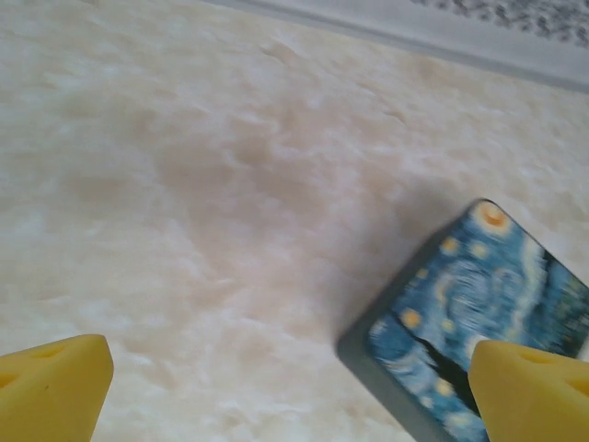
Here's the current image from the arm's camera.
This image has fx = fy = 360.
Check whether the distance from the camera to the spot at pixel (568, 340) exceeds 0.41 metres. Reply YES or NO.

NO

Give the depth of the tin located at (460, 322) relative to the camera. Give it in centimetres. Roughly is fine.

I'd estimate 26 centimetres.

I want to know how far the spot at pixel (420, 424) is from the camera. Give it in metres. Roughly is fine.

I'd estimate 0.25 metres.

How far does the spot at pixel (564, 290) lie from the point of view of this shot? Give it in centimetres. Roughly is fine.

The depth is 28 centimetres.

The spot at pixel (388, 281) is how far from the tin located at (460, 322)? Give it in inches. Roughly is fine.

It comes to 4 inches.

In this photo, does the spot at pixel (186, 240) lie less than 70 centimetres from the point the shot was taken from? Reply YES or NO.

YES

